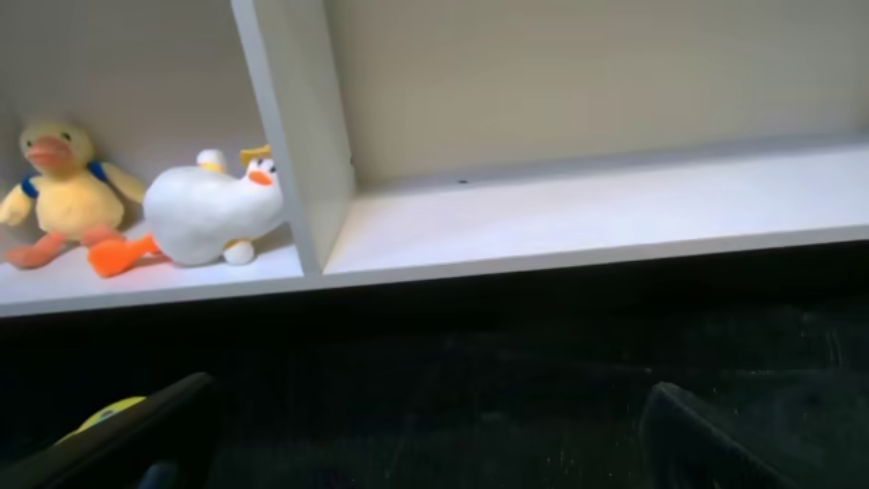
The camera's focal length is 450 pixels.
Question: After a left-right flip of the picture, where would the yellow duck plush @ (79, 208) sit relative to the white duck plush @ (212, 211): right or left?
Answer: right

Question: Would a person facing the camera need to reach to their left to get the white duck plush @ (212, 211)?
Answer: no

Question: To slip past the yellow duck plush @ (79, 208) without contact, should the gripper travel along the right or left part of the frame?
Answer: right

